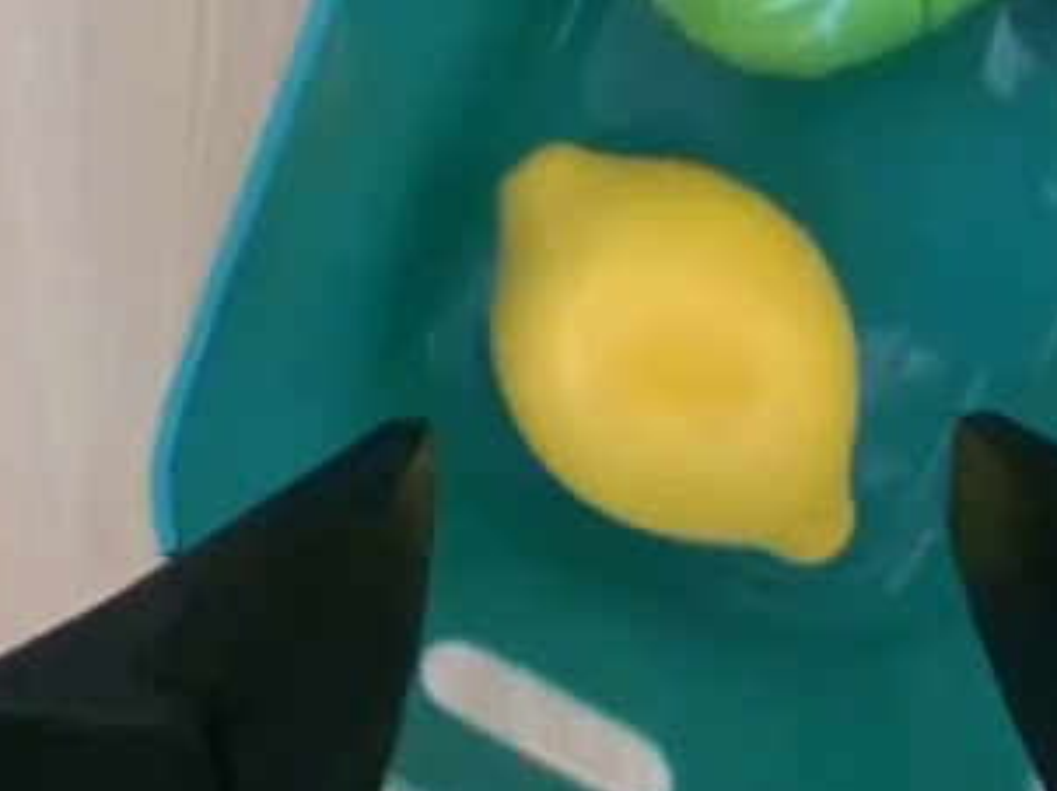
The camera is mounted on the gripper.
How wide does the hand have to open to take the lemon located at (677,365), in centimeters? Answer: 4.0 cm
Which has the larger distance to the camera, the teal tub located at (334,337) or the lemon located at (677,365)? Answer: the teal tub
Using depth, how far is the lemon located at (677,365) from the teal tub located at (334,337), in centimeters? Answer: 4.7 cm
